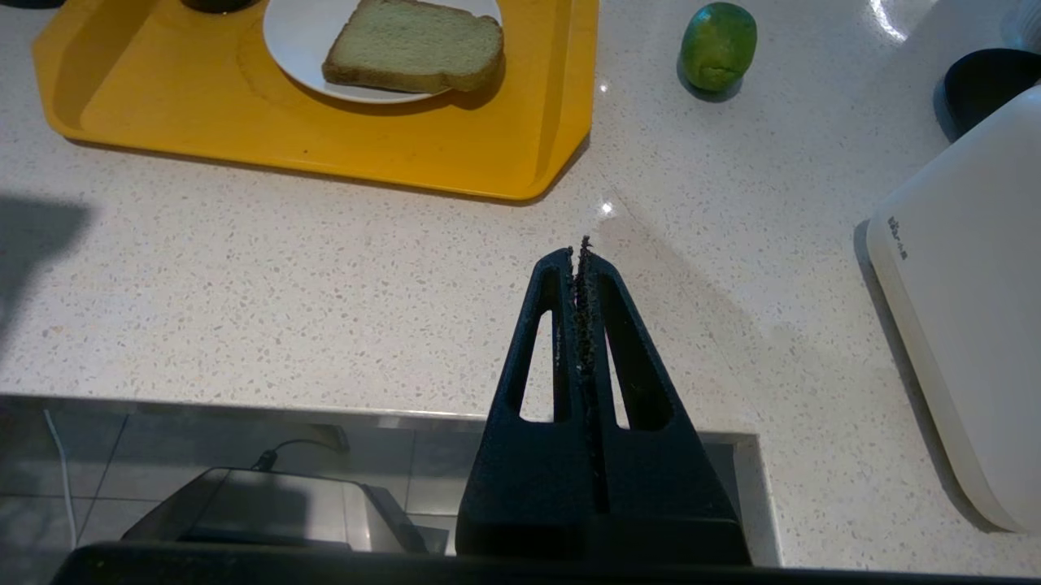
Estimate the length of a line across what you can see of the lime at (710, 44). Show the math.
Real size: about 6.0 cm
Edges: (684, 36), (751, 58)
Size in the image = sqrt((751 - 684)^2 + (58 - 36)^2) = 71 px
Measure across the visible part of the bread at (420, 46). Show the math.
Real size: about 13.8 cm
Edges: (336, 37), (502, 55)
Size in the image = sqrt((502 - 336)^2 + (55 - 37)^2) = 167 px
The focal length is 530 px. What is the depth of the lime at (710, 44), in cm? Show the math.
Depth = focal length * real size / size in the image = 530 * 6.0 / 71 = 44.8 cm
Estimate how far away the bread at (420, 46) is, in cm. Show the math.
Depth = focal length * real size / size in the image = 530 * 13.8 / 167 = 43.8 cm
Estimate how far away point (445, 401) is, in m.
0.33
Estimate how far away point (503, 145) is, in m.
0.43
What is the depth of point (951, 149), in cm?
32.7
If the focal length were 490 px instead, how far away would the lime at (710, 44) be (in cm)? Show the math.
Depth = focal length * real size / size in the image = 490 * 6.0 / 71 = 41.4 cm
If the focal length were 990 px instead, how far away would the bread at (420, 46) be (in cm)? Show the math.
Depth = focal length * real size / size in the image = 990 * 13.8 / 167 = 81.8 cm
